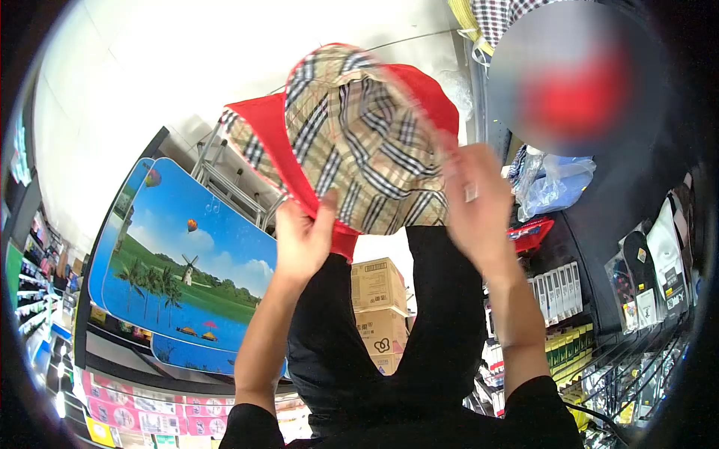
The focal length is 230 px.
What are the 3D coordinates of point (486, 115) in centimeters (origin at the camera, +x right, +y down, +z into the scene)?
(33.4, -26.8, 47.9)

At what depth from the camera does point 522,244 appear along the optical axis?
93.1cm

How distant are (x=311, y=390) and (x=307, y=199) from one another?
38.8cm

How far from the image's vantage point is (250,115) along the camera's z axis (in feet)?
0.59

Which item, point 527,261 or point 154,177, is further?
point 527,261

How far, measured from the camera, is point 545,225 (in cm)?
81.1

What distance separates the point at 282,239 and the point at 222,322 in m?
0.44

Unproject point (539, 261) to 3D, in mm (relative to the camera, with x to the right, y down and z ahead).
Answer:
(982, 226, 935)

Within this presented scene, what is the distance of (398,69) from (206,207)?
1.914ft

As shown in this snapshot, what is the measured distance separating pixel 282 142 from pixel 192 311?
48.1 cm

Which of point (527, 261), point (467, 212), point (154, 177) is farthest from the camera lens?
point (527, 261)

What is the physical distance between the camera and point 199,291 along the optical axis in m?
0.45

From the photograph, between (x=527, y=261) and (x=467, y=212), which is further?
(x=527, y=261)

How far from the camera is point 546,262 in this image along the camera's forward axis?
0.90 meters

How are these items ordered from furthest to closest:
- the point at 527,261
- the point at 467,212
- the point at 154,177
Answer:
the point at 527,261 > the point at 154,177 > the point at 467,212

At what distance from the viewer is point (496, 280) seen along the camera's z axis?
0.23 metres

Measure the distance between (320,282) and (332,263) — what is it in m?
0.04

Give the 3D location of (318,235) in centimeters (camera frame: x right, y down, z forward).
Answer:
(-4.0, 1.6, 24.1)

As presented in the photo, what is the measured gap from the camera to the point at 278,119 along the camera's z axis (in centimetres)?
19.2

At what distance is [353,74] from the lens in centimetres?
20.3

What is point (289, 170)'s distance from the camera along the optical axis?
0.21 meters

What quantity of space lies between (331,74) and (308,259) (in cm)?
19.6
